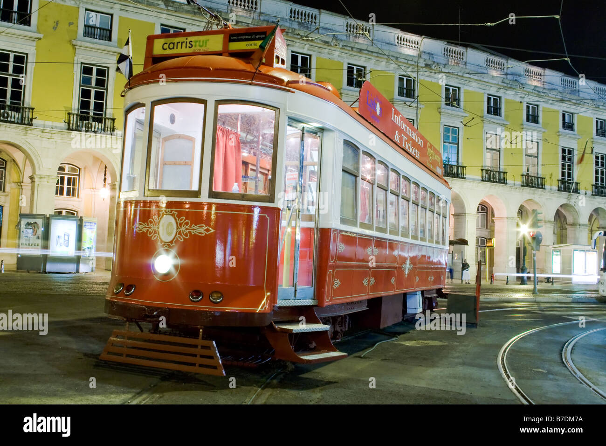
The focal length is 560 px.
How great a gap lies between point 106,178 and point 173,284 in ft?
75.4

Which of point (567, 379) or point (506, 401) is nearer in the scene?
point (506, 401)

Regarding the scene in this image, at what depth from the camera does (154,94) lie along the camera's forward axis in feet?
20.2

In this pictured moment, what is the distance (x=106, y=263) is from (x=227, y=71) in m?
22.9

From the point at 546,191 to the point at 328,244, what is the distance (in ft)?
103

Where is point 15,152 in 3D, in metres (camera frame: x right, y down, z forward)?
(-12.94, -3.18, 25.11)

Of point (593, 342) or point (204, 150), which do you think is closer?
point (204, 150)

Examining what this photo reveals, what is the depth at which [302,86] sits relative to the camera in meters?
6.38

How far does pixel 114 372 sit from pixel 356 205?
3687 millimetres

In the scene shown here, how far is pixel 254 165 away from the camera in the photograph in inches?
239

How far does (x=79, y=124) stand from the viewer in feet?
76.6

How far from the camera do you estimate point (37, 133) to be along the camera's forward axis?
22656mm

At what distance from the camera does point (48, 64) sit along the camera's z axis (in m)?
22.7

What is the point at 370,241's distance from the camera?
821 cm

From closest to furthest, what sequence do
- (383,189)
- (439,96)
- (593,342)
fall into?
1. (383,189)
2. (593,342)
3. (439,96)

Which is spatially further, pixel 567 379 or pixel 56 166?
pixel 56 166

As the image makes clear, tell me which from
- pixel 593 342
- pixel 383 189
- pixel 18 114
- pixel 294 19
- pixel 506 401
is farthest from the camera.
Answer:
pixel 294 19

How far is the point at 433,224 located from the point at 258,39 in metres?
7.57

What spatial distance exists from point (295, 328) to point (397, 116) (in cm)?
517

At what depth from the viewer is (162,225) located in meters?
5.89

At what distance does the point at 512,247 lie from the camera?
3291 centimetres

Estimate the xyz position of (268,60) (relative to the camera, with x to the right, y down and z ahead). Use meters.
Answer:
(-0.39, -1.87, 6.41)

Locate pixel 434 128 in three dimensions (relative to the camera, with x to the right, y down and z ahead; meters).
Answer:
(7.37, -5.25, 31.23)
